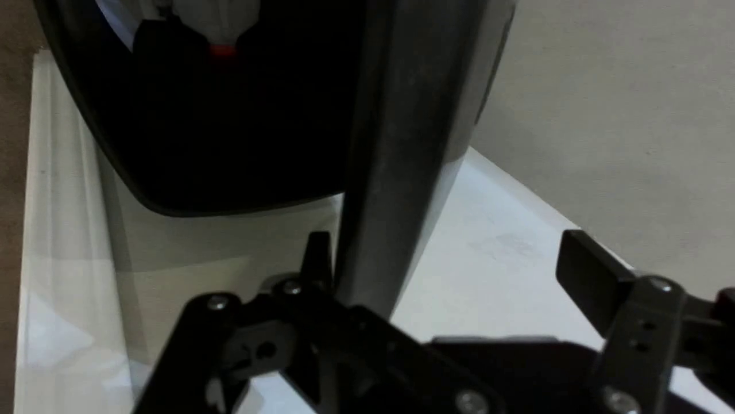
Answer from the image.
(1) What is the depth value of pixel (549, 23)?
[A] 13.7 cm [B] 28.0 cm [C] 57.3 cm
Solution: [C]
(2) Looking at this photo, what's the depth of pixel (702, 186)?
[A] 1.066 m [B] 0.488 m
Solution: [B]
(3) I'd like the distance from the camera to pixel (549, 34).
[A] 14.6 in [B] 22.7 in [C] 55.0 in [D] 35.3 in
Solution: [B]
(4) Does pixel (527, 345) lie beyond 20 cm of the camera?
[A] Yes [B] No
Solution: [B]
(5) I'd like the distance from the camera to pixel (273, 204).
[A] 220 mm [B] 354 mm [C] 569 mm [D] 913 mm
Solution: [B]
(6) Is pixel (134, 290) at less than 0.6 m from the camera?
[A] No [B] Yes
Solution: [B]
